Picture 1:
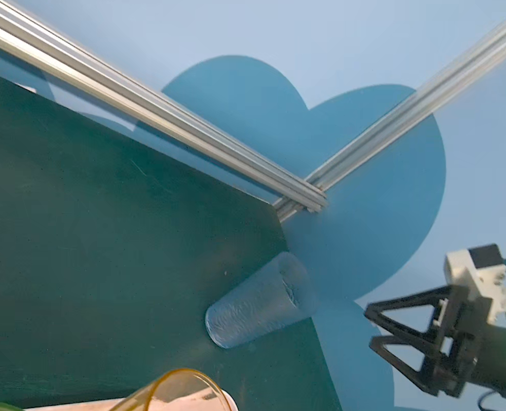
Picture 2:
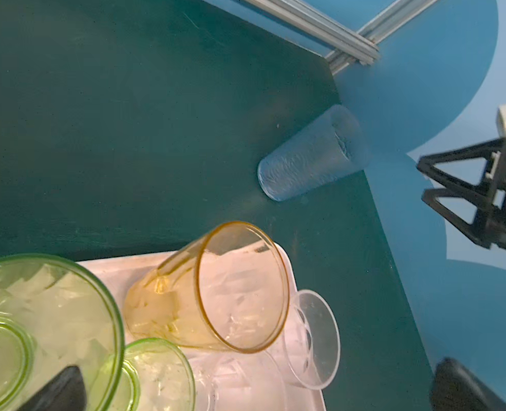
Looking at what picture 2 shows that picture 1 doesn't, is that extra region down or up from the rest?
Down.

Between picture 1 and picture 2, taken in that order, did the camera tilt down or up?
Down.

